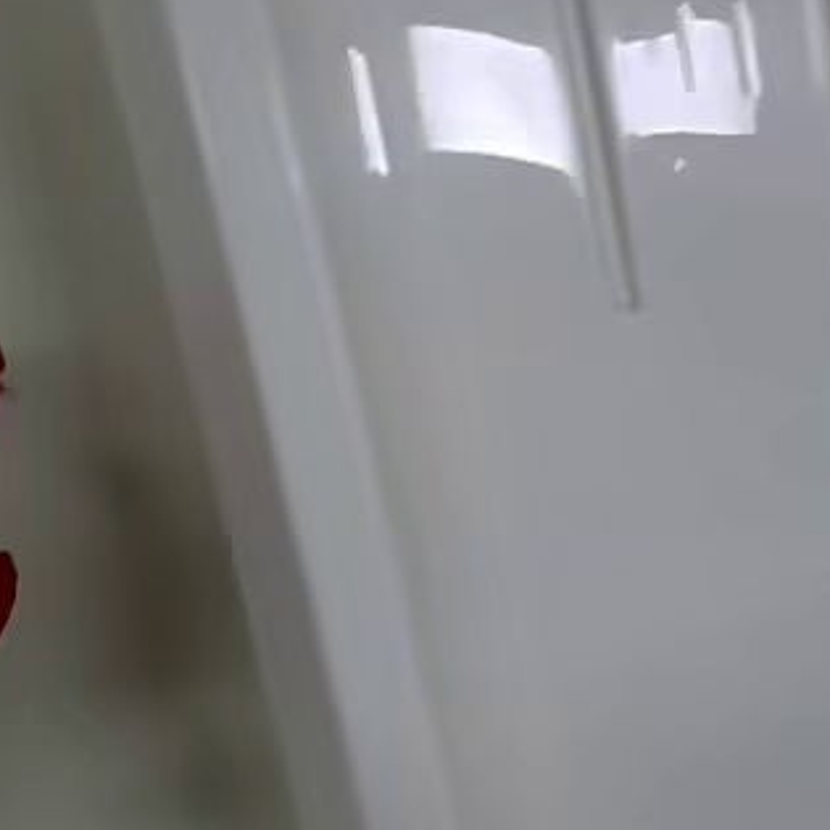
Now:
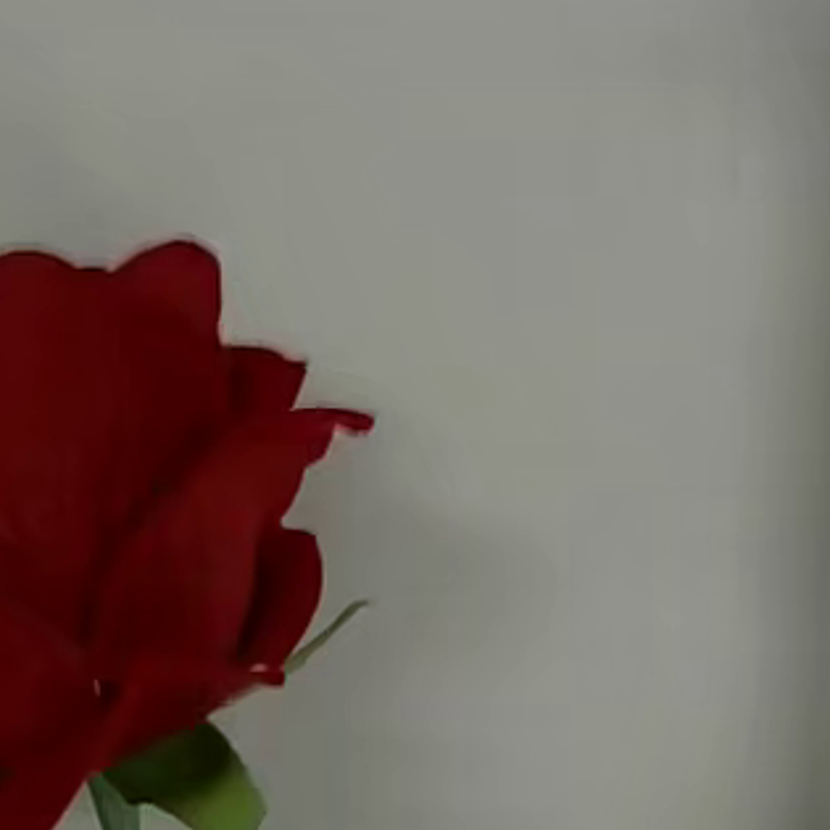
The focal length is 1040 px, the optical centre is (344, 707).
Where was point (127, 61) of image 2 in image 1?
out of view
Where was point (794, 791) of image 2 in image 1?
[152, 664]
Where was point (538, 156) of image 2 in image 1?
out of view
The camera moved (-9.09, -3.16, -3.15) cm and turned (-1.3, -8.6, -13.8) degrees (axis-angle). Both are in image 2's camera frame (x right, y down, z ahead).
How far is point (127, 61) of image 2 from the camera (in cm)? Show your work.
In image 1: out of view, so can't triangulate
Depth by eye ≈ 16.7 cm
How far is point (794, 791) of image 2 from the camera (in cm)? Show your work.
In image 1: (152, 664)
Lens distortion: small
Corrected for the turn = (152, 664) rotated by (1.3, 8.6, 13.8) degrees = (327, 616)
Parallax in x = 327 − 794 = -467 px
Pixels from centre = 327 − 344 = -17 px
Depth = (focal length × move right − pixels from centre × move ahead) / parallax = (1040 × (-9.09) − (-17) × (-3.15)) / (-467) = (-9453.6 − 53.55) / (-467) = -9507.15 / (-467) = 20.4 cm
